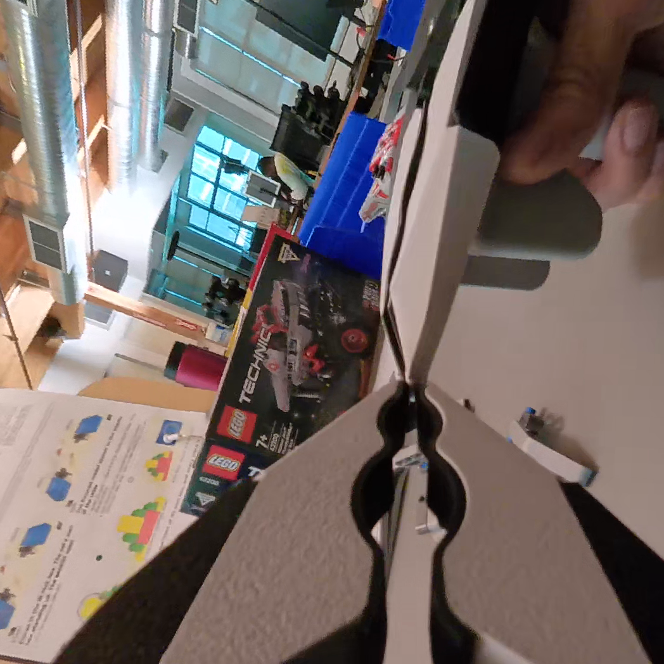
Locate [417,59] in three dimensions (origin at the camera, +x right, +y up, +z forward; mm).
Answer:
(32, 89, 198)

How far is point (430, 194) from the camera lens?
0.14 m

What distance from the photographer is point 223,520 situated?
0.283 feet

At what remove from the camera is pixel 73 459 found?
1.995 feet

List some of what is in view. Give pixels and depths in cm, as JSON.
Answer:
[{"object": "lego box", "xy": [300, 359], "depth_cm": 54.4}]

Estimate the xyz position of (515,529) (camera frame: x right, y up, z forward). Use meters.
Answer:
(0.031, -0.034, 0.077)

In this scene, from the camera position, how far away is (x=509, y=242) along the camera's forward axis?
0.15 metres

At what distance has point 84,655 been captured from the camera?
0.06m

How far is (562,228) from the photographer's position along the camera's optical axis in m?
0.15

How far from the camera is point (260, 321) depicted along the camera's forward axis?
55.3 centimetres

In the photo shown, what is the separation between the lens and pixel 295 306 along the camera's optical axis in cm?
57.9
